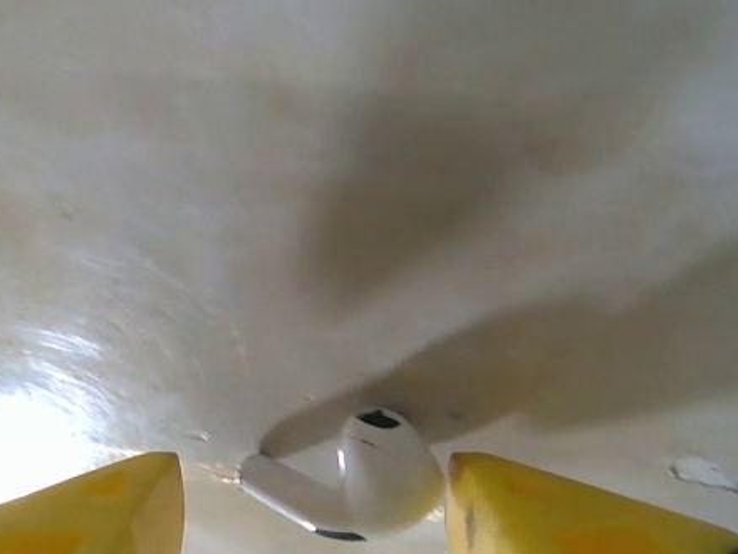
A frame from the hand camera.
[request] lateral delta fingertips to the loose earbud
[reply] Right: 0.2 inches
[request] Camera distance of the loose earbud?
[reply] 3.6 inches
[request] In the tool frame, what's the up-or-down component of the offset to the loose earbud from the tool axis?
[reply] Up: 0.1 inches
